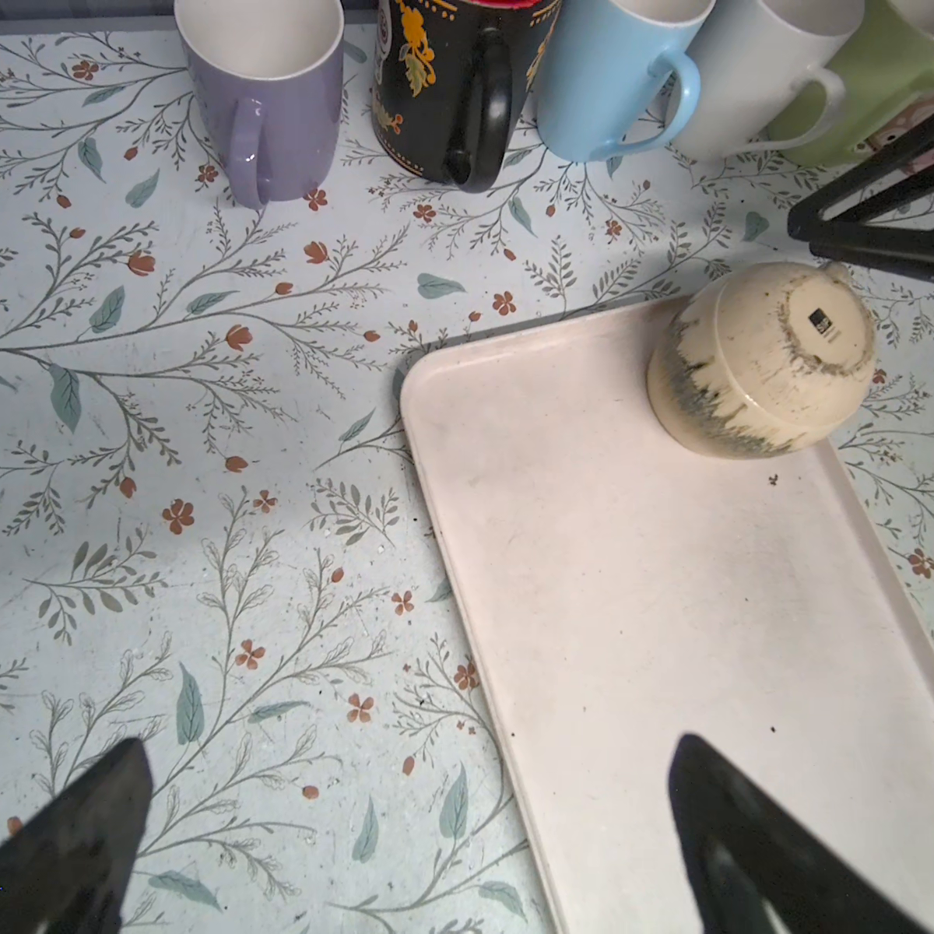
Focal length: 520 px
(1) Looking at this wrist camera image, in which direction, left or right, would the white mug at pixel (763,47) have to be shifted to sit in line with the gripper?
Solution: left
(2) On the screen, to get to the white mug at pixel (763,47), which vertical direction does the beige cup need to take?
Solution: up
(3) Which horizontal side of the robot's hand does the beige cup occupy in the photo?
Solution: right
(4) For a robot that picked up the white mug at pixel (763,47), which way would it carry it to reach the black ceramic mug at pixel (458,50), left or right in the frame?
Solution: left
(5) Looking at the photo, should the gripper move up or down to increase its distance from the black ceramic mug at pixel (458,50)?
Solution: down
